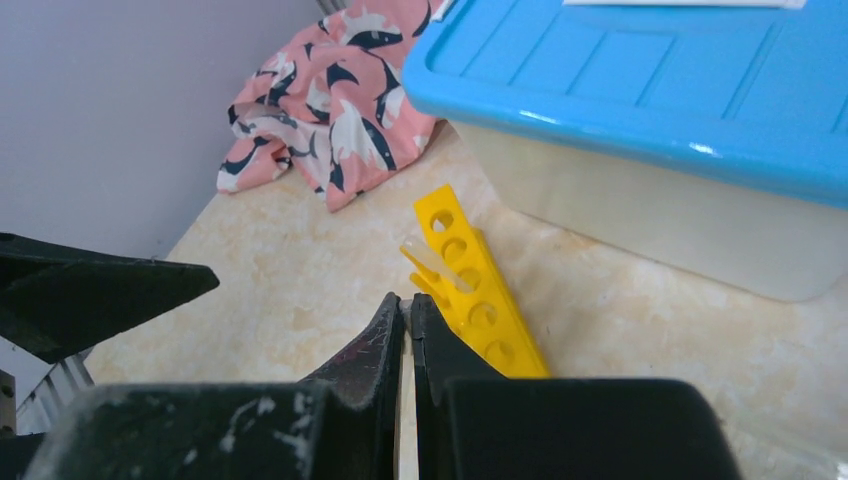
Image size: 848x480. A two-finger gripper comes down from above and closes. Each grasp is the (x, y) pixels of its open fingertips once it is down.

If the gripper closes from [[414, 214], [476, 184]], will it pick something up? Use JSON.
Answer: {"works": false, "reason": "off_balance"}

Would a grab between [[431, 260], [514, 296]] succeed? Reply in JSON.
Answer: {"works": false, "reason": "finger_hits_object"}

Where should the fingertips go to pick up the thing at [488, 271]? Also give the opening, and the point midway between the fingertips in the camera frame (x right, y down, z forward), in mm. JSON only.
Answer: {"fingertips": [[441, 300], [508, 263]], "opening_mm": 62, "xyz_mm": [40, 32, 350]}

